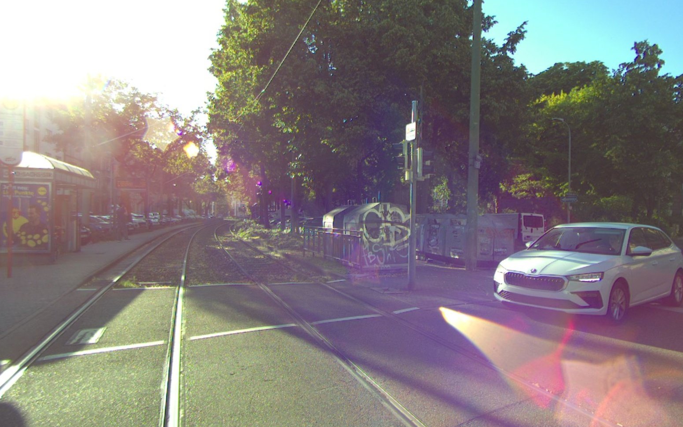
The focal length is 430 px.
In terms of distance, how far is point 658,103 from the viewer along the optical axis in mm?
30908

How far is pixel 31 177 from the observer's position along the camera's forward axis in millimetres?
11081

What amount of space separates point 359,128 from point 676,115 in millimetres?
30509

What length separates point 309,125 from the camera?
66.8 feet

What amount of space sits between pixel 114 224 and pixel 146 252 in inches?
264

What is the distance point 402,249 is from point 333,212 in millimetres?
2605

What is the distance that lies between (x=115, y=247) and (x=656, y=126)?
37.1 m

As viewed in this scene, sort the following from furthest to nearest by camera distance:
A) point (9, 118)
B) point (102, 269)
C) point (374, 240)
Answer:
point (374, 240)
point (102, 269)
point (9, 118)

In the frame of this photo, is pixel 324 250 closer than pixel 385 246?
No

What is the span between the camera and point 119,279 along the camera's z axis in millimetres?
9176

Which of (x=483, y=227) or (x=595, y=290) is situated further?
(x=483, y=227)

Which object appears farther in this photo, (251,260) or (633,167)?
(633,167)

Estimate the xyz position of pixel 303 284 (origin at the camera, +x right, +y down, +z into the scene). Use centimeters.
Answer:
(-77, 134, 852)

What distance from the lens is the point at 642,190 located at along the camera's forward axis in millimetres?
34596

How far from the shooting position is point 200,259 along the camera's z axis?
13857 mm

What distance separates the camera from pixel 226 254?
50.1 ft

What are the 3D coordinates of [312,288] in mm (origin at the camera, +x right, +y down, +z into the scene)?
(-570, 1362, 8198)

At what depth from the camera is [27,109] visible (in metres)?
46.6

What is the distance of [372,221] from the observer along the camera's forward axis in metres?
11.9

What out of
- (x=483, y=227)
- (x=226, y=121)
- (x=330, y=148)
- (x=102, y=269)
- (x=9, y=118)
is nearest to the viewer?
(x=9, y=118)

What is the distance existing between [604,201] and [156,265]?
2786cm

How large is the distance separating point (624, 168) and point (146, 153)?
45009mm

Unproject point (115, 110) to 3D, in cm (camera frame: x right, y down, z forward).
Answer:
(-1660, -728, 3086)
